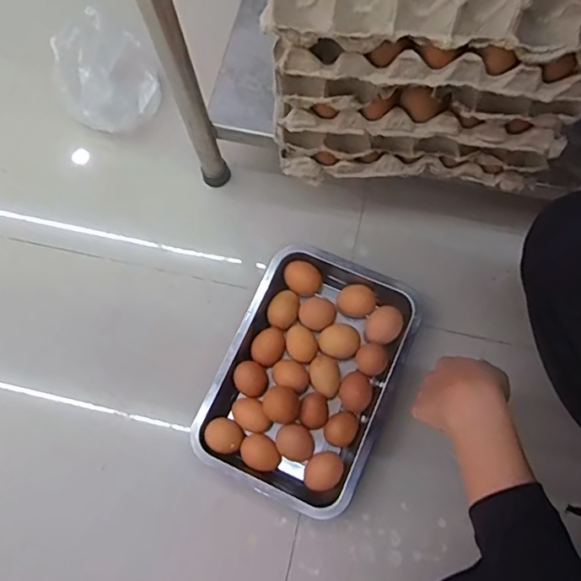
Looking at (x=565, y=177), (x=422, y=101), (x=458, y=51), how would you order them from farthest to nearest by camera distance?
(x=565, y=177)
(x=422, y=101)
(x=458, y=51)

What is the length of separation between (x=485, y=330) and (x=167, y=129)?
0.554m

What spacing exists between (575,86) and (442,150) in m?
0.154

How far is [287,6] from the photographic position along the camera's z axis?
41.7 cm

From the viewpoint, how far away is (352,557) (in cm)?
64.5

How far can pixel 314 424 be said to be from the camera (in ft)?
2.184

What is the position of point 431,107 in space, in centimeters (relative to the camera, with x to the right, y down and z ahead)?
(13.8, -17.9, 50.9)

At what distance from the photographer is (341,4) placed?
0.416m

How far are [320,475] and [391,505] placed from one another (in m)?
0.101

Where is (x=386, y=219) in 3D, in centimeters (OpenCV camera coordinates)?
(13.8, -10.1, 74.7)

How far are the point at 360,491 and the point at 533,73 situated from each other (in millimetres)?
503

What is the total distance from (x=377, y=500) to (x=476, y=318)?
0.898 feet

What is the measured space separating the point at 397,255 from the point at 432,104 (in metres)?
0.264

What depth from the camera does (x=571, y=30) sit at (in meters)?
0.399

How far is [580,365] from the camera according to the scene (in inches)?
18.48

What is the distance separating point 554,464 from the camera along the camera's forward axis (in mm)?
660

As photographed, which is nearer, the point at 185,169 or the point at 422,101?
the point at 422,101

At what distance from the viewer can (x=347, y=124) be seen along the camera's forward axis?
53.3 centimetres

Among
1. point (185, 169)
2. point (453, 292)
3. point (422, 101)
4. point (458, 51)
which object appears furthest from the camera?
point (185, 169)

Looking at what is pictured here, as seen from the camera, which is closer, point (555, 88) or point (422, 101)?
point (555, 88)

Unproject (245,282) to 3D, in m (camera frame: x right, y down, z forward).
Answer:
(-0.065, -0.012, 0.757)

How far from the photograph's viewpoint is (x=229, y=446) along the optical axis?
0.649 m

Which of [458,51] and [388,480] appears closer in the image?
[458,51]
